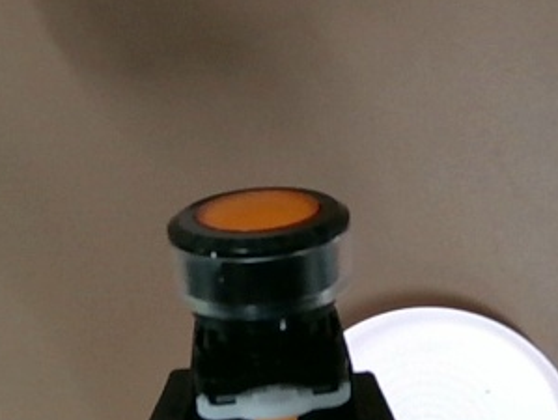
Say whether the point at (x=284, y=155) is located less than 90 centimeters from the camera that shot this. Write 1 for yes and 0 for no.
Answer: 1
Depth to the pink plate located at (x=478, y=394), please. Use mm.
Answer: The pink plate located at (x=478, y=394) sits about 454 millimeters away.
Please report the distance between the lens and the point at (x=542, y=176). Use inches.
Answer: Looks like 16.9 inches.
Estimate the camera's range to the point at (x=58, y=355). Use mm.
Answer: Roughly 501 millimeters.
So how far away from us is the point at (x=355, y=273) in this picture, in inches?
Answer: The camera is 18.1 inches from the point at (x=355, y=273).
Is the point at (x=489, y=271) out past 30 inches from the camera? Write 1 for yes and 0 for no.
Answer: 0
